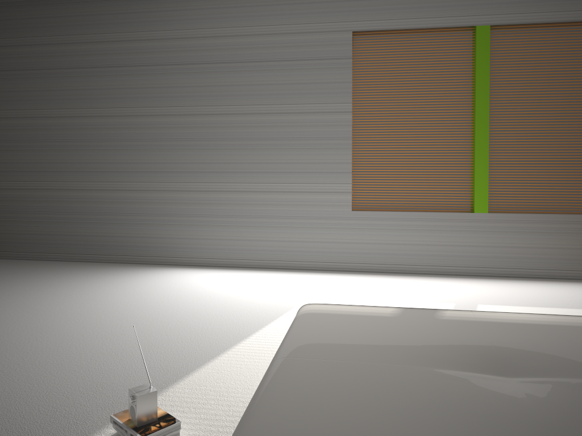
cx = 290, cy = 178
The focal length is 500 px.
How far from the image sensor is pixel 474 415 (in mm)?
1333

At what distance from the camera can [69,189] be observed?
6001mm

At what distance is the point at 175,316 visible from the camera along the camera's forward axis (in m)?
3.89

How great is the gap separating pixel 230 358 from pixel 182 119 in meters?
3.33

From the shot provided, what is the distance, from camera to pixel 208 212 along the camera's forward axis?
18.8ft

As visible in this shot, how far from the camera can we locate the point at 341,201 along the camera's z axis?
5454mm

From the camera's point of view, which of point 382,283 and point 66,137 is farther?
point 66,137

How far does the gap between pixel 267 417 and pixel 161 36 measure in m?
5.17

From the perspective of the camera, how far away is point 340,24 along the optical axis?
17.7 feet

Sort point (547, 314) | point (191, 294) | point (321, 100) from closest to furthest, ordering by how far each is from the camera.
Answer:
point (547, 314) < point (191, 294) < point (321, 100)

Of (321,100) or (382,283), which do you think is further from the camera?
(321,100)

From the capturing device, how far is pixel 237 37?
5.60 m

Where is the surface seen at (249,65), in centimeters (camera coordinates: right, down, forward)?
(-46, -126, 558)

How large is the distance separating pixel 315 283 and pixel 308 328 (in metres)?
2.95

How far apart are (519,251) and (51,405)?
4452 mm

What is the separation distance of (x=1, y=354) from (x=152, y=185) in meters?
2.89

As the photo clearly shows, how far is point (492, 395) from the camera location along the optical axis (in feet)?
4.77

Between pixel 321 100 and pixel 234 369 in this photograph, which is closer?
pixel 234 369

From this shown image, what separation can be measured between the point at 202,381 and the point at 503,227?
368cm

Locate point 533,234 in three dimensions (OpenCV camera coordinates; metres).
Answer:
(2.48, 0.58, 5.13)

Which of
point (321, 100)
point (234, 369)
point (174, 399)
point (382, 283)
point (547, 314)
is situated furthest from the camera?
point (321, 100)

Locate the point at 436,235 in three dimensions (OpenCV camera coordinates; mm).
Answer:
(1537, 613, 5299)

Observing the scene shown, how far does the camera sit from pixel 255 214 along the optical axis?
5.62m
